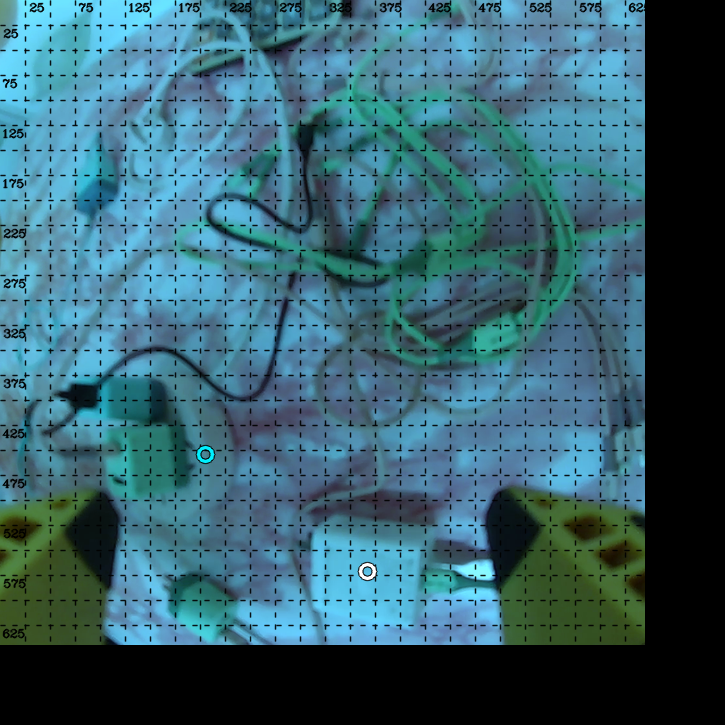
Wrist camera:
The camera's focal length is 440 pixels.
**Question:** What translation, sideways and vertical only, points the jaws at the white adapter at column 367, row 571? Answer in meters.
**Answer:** Just 0.029 meters to the right and 0.106 meters down.

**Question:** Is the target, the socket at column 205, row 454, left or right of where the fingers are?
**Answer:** The socket at column 205, row 454? left.

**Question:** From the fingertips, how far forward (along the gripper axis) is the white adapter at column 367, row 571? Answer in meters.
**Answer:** Approx. 0.044 meters.

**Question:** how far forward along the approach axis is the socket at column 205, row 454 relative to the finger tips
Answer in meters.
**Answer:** About 0.117 meters.

